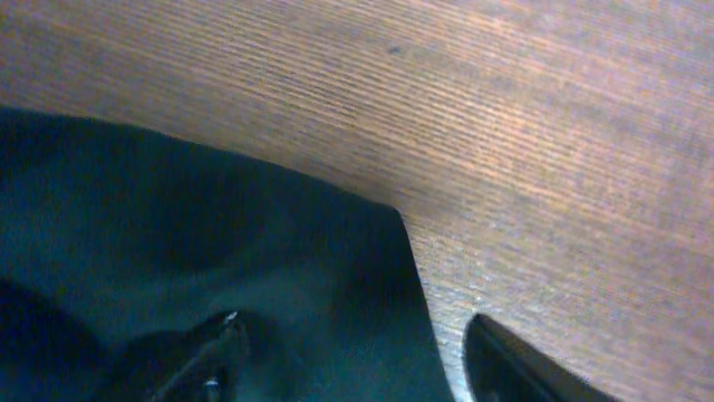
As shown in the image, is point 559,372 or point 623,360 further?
point 623,360

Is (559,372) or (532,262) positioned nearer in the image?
(559,372)

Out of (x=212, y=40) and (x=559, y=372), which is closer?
(x=559, y=372)

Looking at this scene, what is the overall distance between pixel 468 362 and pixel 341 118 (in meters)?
0.097

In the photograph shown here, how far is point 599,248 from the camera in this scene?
143 mm

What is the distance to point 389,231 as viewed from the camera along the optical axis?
13.9cm

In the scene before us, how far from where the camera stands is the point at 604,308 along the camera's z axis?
0.142 metres

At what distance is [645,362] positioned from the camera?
0.141 m

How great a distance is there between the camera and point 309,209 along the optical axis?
0.138 meters

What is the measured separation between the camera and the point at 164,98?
14.4 centimetres

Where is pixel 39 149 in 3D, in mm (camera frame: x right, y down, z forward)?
(-121, -20, 138)

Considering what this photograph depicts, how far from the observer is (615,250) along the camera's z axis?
0.471ft

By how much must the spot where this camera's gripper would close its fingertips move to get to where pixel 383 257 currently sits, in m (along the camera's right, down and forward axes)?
(0.011, -0.013, 0.044)

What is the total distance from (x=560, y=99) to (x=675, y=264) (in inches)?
3.15

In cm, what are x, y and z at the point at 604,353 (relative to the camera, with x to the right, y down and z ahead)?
(9.8, 6.0, 14.1)

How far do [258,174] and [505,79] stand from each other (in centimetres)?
10.7

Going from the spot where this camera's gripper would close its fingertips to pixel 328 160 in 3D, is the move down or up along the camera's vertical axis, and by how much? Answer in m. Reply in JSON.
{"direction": "up", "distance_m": 0.051}

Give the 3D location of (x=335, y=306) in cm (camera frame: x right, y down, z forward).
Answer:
(-0.7, 4.1, 13.9)

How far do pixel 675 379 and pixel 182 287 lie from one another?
0.195 m

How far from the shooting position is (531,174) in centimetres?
14.5

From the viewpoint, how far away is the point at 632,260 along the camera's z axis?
0.143 meters

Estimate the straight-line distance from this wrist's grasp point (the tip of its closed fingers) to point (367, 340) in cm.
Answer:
4.8

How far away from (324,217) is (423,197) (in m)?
0.040

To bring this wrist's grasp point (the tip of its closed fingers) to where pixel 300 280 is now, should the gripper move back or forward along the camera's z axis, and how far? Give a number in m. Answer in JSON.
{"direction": "forward", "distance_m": 0.044}

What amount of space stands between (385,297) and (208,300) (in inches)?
2.70
